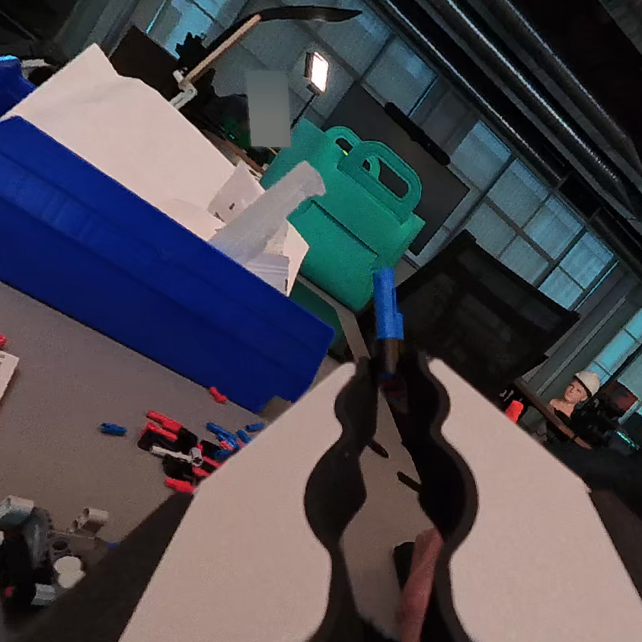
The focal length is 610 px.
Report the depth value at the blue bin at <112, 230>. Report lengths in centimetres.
45.1 centimetres
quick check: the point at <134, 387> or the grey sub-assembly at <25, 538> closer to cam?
The grey sub-assembly at <25, 538>
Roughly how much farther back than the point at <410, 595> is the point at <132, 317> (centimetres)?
20.7 centimetres
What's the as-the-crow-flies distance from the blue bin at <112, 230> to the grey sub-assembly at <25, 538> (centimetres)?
25.8 centimetres
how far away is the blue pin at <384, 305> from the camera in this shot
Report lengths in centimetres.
13.7 centimetres
